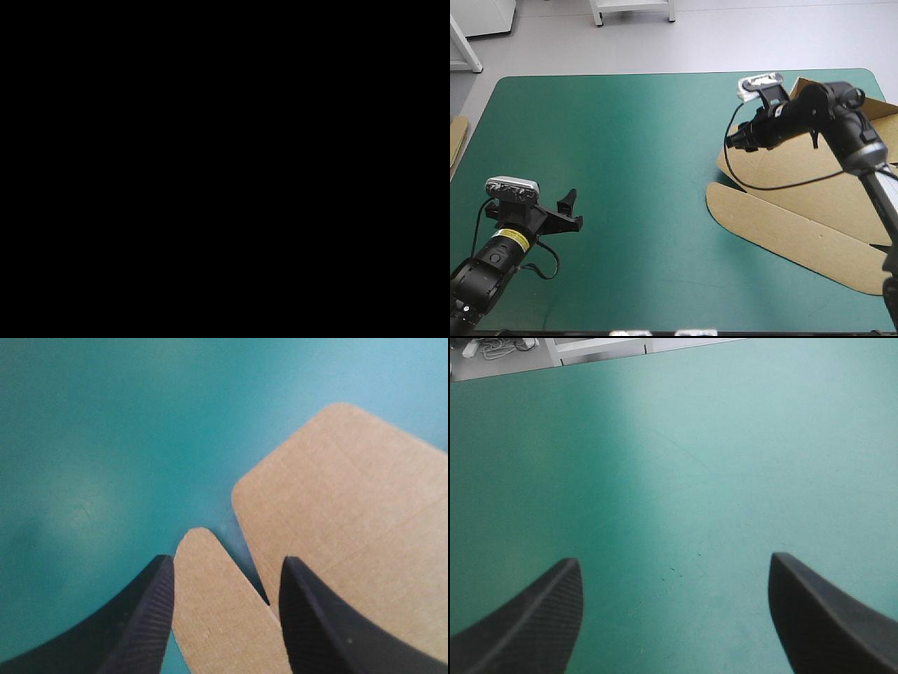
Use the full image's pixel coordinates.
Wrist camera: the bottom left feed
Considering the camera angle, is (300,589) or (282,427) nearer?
(300,589)

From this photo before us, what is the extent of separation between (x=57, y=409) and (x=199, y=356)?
0.545 feet

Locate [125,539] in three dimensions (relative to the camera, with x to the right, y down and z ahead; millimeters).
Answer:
(-98, 50, 348)

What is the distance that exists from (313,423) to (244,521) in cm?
11.4

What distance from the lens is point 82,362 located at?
0.39 meters

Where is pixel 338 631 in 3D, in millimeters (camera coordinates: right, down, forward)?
(25, 31, 75)

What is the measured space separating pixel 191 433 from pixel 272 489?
0.10 metres

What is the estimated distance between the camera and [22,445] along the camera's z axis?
385 millimetres

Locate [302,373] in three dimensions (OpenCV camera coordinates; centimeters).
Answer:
(8.0, -11.6, 34.8)

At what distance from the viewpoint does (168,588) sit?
0.11 meters

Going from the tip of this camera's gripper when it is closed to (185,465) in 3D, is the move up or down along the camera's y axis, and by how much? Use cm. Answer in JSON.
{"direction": "up", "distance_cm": 5.7}

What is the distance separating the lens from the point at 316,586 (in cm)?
9.7

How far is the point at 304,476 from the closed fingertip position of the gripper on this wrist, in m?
0.22

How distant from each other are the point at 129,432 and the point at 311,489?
196 mm

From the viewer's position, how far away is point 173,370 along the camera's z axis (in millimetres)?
371

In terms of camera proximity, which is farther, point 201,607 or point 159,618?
point 201,607

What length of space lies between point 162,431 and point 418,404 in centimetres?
24.7

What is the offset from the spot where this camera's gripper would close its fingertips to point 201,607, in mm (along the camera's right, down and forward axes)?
(-22, 76, 198)

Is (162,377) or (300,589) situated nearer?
(300,589)

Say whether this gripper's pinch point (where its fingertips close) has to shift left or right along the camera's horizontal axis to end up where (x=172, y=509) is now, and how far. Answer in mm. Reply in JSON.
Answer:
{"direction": "left", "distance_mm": 53}

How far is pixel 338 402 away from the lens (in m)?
0.33

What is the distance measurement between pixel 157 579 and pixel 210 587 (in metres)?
0.23

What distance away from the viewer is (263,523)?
323 millimetres

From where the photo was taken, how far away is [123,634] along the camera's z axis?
0.07 m

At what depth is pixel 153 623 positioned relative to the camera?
9.3cm
